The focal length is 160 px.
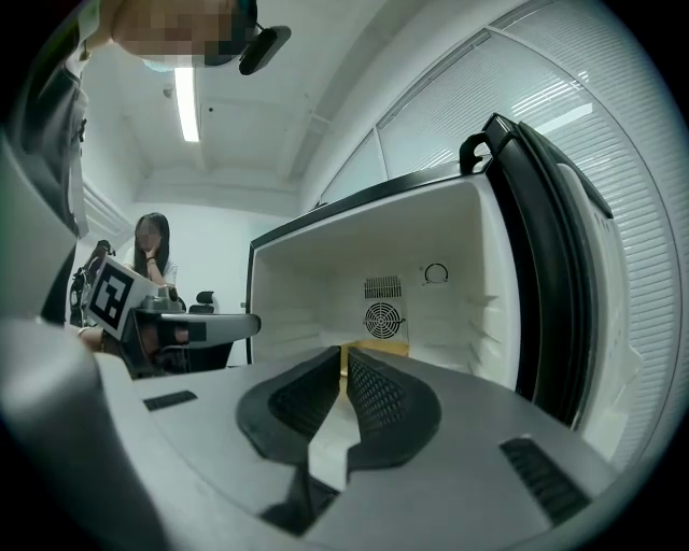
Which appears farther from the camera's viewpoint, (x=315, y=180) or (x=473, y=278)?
(x=315, y=180)

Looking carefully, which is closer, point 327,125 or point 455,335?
point 455,335

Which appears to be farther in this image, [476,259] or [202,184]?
[202,184]

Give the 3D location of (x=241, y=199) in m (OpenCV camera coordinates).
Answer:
(-1.636, -1.151, 2.204)

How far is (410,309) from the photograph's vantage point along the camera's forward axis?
12.92 inches

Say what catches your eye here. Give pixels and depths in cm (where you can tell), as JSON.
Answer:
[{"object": "container", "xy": [379, 348]}, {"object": "fan grille", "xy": [381, 319], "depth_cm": 34.6}]

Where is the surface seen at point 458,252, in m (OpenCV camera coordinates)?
(0.205, -0.036, 0.259)

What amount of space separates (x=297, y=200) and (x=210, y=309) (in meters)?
2.196

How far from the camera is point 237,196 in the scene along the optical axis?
217.3 centimetres

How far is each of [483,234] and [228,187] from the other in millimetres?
3102

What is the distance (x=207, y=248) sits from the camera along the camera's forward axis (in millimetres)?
1860

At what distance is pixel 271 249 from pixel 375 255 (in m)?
0.198

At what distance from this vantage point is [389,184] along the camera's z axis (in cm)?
16.4

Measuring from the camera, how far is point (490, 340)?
12.6 centimetres

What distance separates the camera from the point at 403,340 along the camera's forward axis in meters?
0.322

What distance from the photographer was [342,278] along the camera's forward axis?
0.430m

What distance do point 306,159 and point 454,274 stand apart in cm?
288.8

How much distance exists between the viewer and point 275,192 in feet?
8.263
